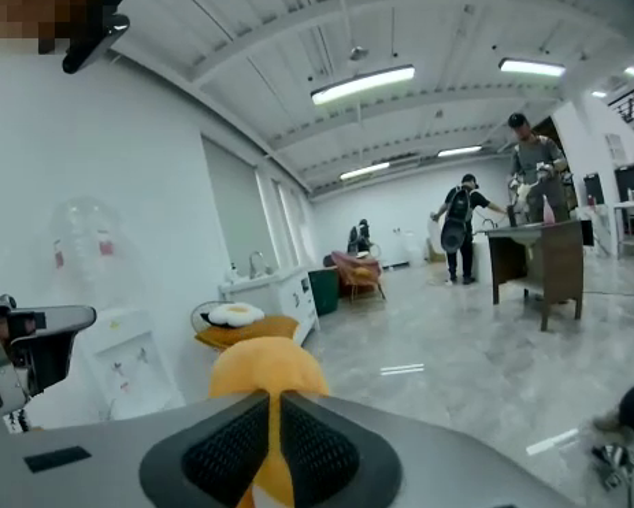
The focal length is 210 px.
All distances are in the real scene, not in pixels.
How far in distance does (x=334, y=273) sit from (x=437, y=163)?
4454 mm

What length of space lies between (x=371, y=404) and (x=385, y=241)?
4.851 meters

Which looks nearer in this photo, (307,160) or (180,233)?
(180,233)

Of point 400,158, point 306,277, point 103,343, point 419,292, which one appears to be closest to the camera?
point 103,343

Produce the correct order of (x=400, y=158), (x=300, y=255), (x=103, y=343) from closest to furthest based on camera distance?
(x=103, y=343) → (x=300, y=255) → (x=400, y=158)

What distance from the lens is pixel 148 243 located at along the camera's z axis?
0.980 meters

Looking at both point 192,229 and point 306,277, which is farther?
point 306,277

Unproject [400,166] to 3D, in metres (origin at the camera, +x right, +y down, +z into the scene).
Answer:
(2.132, -2.225, 5.174)

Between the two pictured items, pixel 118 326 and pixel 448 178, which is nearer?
pixel 118 326

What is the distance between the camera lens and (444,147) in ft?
14.435

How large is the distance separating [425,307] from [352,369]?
1408mm

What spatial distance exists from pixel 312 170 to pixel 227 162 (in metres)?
2.729

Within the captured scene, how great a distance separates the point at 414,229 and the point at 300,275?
428.0 cm

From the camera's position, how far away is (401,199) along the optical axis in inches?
209.71

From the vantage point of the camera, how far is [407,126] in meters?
3.868

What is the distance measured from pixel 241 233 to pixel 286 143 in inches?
74.24

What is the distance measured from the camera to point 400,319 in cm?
214.4

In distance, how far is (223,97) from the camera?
2.010m

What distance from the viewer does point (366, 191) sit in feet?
18.003

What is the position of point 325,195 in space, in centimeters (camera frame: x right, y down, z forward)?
(23.5, -155.3, 555.5)

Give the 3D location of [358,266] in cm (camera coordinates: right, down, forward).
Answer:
(59.0, 16.9, 301.5)

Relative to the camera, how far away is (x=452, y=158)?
16.327 feet

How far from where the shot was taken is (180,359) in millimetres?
949
